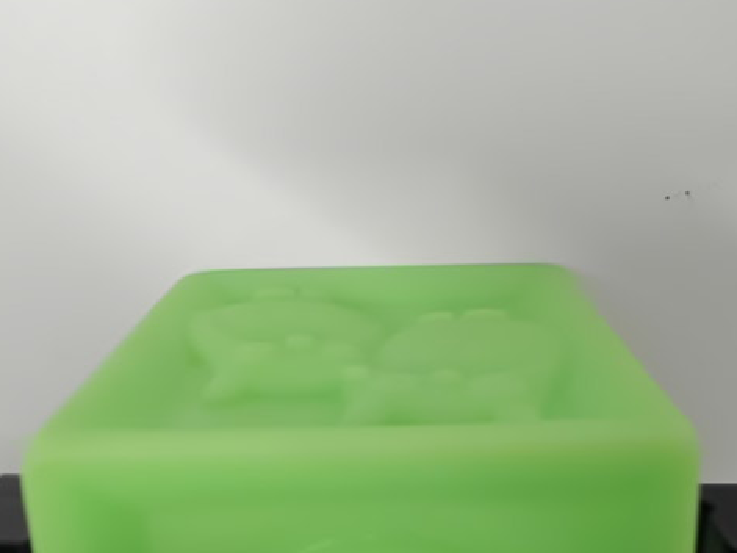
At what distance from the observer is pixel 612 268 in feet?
0.349

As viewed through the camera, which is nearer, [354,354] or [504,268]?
[354,354]

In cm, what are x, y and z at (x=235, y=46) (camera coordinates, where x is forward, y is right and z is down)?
(10.0, -1.6, -2.9)

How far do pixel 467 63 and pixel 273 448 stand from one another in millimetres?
56

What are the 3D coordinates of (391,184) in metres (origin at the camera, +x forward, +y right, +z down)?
(0.104, 0.003, -0.012)

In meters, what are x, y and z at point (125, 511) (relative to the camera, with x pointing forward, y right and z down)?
(0.069, -0.021, 0.020)

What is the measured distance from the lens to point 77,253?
0.108 meters

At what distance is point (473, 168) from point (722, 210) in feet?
0.110

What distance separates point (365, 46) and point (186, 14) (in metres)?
0.022

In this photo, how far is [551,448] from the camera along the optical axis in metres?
0.067

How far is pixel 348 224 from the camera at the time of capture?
0.106m

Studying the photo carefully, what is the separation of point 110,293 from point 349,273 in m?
0.033

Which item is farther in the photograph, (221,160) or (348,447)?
(221,160)

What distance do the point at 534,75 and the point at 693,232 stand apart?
30mm

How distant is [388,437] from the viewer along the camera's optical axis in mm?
68

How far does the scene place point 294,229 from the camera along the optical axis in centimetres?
10.6

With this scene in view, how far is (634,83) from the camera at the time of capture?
0.327ft

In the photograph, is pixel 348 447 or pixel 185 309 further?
pixel 185 309

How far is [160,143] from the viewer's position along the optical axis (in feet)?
0.340

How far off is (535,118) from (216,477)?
61mm

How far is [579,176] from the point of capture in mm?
103
